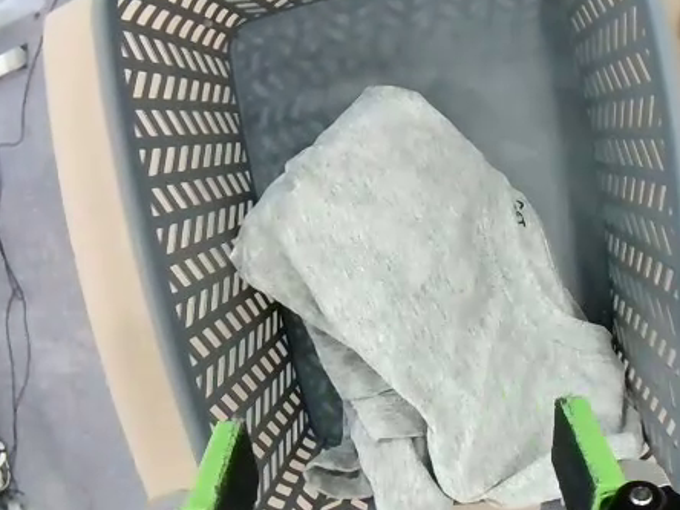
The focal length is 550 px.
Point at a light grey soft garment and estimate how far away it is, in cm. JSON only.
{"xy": [408, 256], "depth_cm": 25.0}
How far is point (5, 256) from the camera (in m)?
1.405
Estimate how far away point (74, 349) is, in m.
1.420
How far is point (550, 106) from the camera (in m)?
0.295
